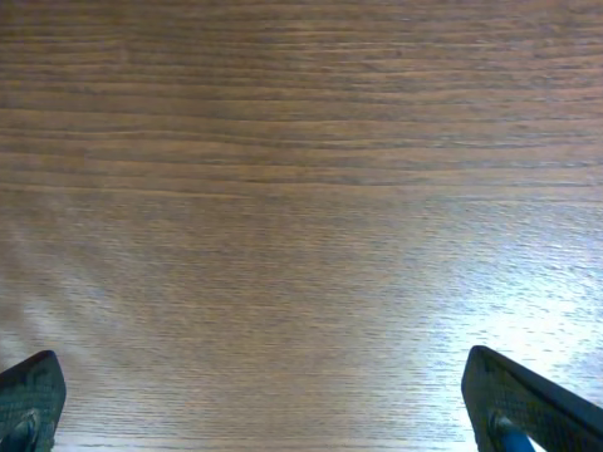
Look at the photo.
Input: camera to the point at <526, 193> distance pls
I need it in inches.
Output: 6.7
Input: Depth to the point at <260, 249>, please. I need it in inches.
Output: 7.0
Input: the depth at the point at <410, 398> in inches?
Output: 8.0
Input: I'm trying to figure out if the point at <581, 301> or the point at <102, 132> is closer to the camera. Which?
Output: point at <102, 132>
